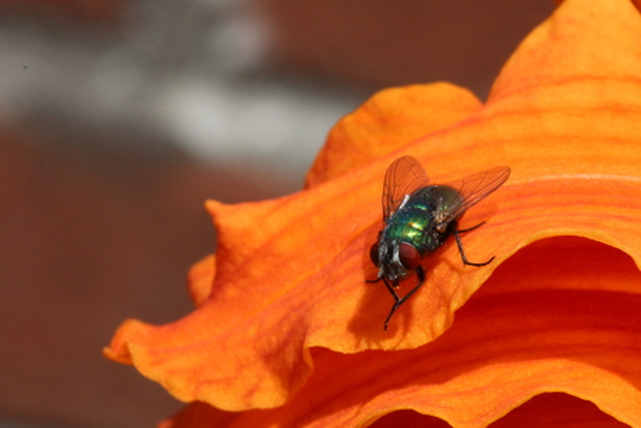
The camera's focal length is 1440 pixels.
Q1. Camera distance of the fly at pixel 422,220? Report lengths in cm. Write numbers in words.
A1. ten centimetres

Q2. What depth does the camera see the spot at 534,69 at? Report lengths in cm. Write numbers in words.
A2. ten centimetres

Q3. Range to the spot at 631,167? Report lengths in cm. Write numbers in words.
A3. ten centimetres

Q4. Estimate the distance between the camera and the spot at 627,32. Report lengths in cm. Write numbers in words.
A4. ten centimetres

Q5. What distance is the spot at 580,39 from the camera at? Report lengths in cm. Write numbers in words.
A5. ten centimetres

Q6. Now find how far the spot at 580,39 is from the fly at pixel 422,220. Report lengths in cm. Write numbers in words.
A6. two centimetres

